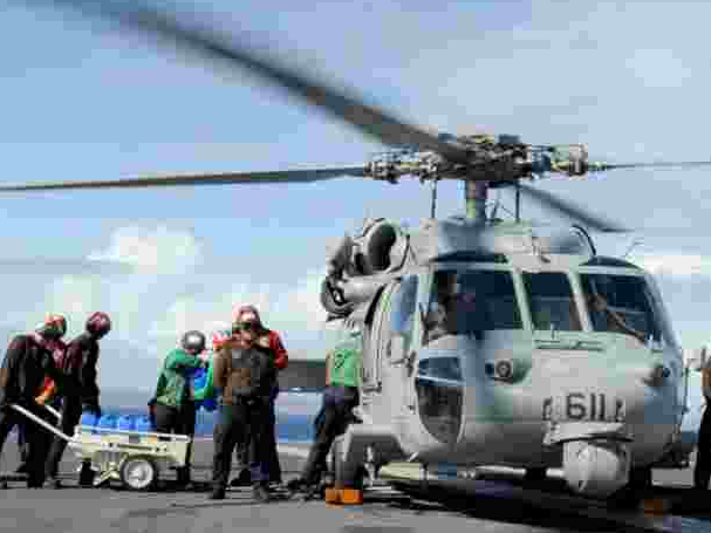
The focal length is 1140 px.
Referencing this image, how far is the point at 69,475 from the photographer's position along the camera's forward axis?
54.3 feet

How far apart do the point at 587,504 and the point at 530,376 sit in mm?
3283

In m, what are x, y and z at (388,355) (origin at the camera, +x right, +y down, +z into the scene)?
(0.35, 0.95, 12.16)

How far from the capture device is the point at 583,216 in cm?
1488

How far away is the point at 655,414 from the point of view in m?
10.3

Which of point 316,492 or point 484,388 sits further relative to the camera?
point 316,492

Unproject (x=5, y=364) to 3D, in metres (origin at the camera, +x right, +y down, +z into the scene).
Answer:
(-4.23, 1.19, 13.50)

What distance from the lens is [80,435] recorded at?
44.6 feet

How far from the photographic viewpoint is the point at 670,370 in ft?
34.8

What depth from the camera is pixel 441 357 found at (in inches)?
421

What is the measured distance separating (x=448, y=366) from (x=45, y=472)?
666 centimetres

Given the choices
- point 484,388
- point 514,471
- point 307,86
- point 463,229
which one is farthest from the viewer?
point 514,471

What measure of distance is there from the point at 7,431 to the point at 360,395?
4.34 m

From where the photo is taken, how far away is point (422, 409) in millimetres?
10826

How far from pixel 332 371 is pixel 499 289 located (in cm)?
339

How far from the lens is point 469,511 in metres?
12.3

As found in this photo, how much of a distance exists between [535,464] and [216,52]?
5254 millimetres

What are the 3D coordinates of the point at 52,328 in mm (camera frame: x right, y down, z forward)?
(-3787, 774, 14020)

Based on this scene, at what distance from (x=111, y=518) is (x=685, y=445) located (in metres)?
5.48

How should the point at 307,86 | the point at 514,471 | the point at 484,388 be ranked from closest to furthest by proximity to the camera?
the point at 307,86, the point at 484,388, the point at 514,471

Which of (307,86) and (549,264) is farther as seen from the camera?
(549,264)

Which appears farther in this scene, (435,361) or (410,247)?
(410,247)

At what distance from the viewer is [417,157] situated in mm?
13366
